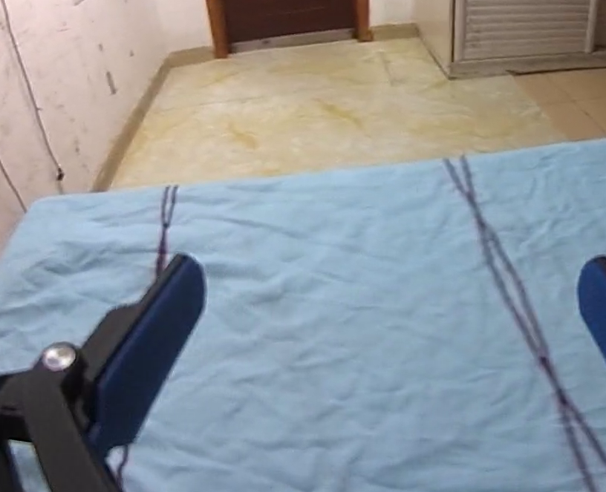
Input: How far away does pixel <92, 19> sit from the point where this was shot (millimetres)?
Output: 1506 mm
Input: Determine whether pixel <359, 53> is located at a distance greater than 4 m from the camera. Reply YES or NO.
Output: NO
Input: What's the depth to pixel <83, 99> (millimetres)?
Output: 1477 mm
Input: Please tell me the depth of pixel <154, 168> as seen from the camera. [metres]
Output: 1.732 m
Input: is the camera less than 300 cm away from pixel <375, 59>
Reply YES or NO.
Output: YES
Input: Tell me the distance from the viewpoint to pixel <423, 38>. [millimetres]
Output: 2203 mm
